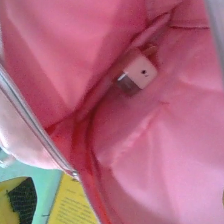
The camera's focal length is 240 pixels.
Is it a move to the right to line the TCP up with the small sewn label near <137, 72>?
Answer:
Yes.
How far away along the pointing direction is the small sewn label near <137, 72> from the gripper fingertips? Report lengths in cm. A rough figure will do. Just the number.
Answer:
31
